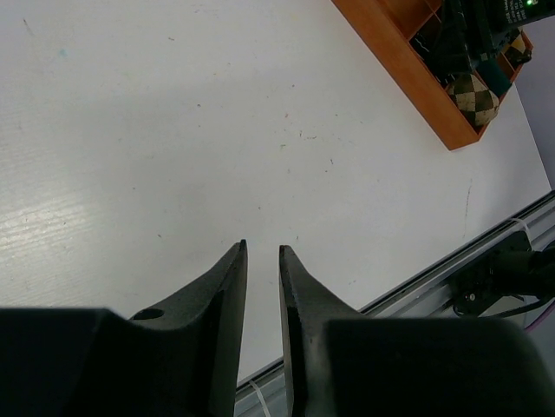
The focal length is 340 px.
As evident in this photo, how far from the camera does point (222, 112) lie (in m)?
0.368

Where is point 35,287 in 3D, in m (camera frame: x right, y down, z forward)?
(-0.199, 0.064, 0.277)

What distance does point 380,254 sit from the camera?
0.435m

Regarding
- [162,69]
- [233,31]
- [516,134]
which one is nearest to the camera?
[162,69]

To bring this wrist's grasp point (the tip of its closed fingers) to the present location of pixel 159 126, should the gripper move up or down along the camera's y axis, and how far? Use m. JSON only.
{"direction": "up", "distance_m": 0.102}

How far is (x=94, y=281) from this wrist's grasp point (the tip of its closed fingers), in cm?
21.7

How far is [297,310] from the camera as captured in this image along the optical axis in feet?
0.254

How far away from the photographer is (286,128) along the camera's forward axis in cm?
40.0

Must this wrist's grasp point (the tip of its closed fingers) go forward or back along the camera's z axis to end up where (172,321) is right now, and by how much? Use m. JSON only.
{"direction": "back", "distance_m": 0.081}

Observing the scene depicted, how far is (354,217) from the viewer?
425mm

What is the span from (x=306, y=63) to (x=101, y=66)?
0.772 feet

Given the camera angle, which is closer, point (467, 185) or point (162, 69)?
point (162, 69)

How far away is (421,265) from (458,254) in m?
0.075

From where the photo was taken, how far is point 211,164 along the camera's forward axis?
1.166ft

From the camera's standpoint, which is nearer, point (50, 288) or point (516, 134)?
point (50, 288)

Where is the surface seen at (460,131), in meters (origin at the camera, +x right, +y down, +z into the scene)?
(0.265, -0.113, 0.483)

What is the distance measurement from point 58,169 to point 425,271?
0.448m

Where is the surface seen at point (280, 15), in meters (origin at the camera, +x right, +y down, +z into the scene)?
(0.005, -0.243, 0.419)

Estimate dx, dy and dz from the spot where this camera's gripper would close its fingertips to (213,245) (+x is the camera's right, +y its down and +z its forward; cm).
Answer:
(-5.8, 1.8, 19.6)

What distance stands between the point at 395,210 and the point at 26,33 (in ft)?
1.456

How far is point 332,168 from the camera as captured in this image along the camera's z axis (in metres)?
0.420

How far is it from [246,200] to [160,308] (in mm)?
291

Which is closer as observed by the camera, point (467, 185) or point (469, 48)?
point (469, 48)

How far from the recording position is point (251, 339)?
34.8 cm

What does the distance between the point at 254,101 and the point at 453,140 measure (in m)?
0.311

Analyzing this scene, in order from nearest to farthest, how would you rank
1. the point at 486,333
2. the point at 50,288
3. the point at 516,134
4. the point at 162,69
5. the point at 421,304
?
the point at 486,333 → the point at 50,288 → the point at 162,69 → the point at 421,304 → the point at 516,134

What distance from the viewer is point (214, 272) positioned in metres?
0.107
